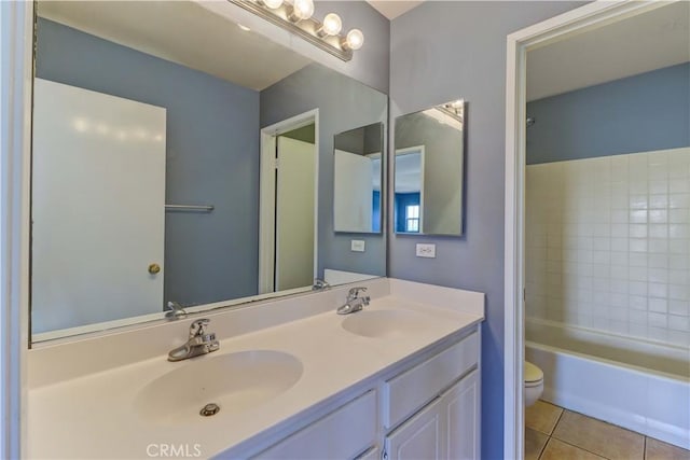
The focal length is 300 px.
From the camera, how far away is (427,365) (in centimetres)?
108

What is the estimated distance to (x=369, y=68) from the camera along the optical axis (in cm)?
170

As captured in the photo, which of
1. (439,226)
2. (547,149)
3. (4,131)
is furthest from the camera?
(547,149)

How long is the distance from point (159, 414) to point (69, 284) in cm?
46

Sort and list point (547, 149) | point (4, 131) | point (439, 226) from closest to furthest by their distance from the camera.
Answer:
1. point (4, 131)
2. point (439, 226)
3. point (547, 149)

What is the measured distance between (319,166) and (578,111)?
7.64 ft

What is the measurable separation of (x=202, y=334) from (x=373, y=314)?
791mm

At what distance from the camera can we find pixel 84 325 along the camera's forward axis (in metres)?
0.88

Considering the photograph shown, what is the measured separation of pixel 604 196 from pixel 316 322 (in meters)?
2.51

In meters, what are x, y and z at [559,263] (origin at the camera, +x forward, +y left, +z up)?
(2.60, -1.84, -0.29)

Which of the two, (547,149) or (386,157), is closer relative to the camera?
(386,157)

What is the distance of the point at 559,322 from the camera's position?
8.43 feet

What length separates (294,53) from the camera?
137 centimetres

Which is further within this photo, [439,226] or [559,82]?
[559,82]

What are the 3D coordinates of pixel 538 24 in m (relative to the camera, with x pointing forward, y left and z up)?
(1.27, -0.81, 0.86)

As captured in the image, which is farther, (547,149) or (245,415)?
(547,149)

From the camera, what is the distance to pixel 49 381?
774 millimetres

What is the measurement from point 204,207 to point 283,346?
24.1 inches

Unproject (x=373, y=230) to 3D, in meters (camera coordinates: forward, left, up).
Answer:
(1.78, -0.17, 0.00)

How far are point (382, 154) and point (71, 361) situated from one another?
5.25 ft

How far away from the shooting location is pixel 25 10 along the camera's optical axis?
375 millimetres

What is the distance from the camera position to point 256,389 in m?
0.97

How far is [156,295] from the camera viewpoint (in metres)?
1.03
